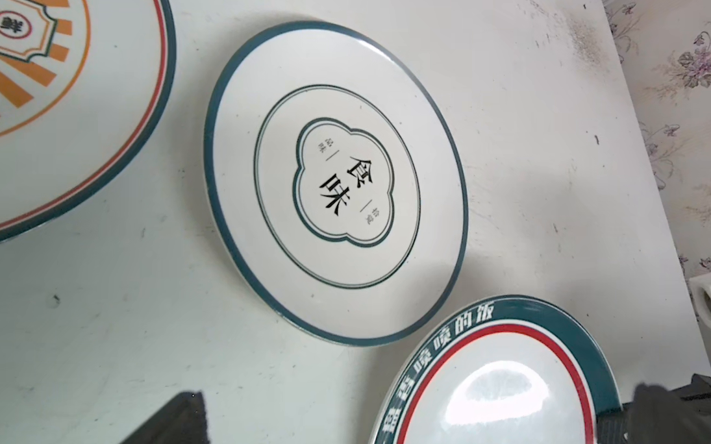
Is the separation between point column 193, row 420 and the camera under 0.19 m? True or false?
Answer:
True
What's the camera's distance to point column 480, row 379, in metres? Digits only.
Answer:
0.255
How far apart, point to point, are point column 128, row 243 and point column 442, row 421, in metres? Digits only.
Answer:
0.176
